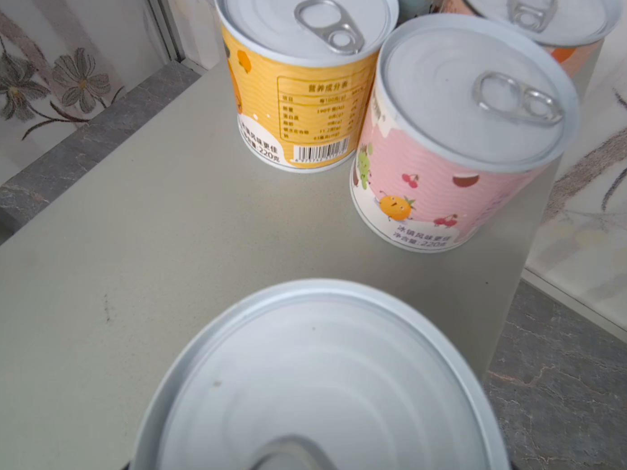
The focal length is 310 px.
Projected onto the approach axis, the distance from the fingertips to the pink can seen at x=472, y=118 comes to 5.5cm.
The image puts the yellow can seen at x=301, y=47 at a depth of 11.7cm.
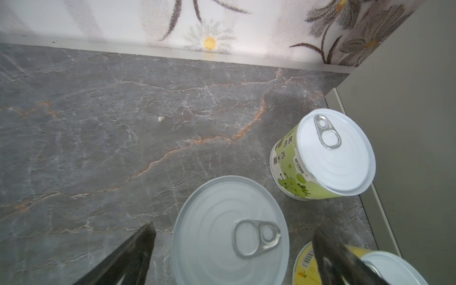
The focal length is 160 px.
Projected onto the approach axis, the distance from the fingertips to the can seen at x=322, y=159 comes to 5.3cm.
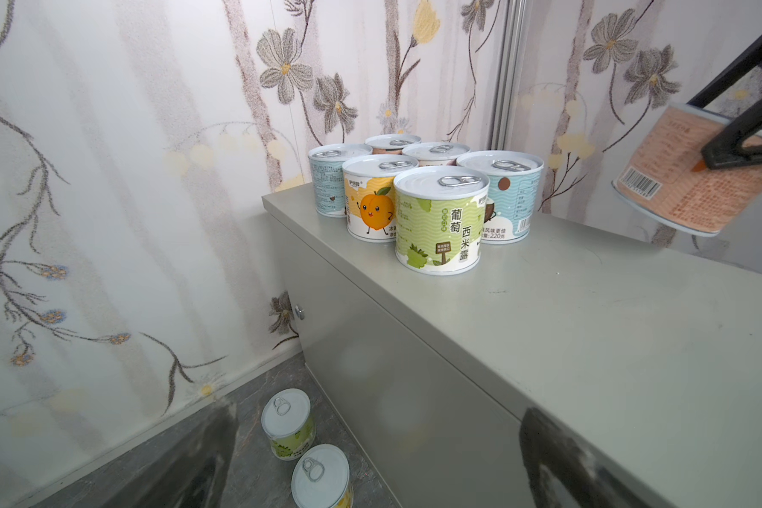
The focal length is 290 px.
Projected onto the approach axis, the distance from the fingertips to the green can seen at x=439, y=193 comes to 14.2cm.
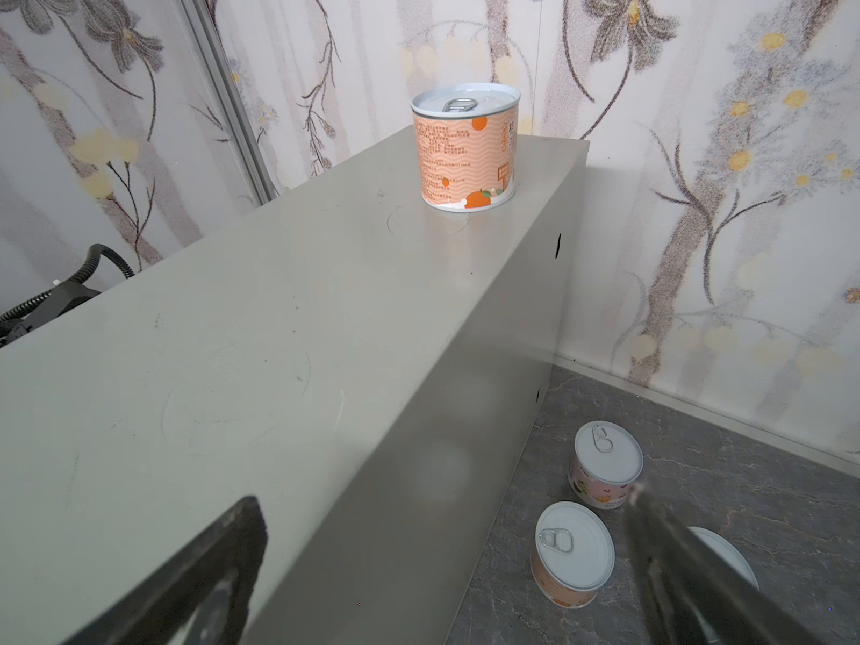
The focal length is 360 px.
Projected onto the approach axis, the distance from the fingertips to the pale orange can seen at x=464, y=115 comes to 19.0cm.
